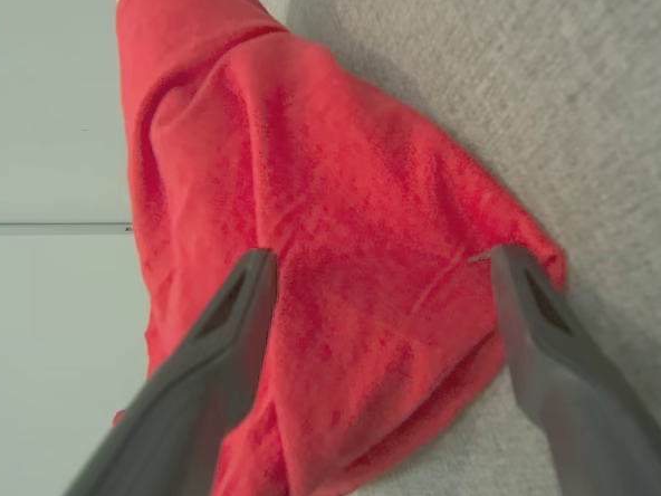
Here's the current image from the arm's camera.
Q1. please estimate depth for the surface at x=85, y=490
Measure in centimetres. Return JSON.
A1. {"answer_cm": 6.5}

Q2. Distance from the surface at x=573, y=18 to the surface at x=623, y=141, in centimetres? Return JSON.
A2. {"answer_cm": 2.0}

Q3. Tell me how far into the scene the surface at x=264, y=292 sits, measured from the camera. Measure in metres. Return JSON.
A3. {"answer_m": 0.097}

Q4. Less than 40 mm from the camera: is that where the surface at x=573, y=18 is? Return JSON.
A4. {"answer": false}

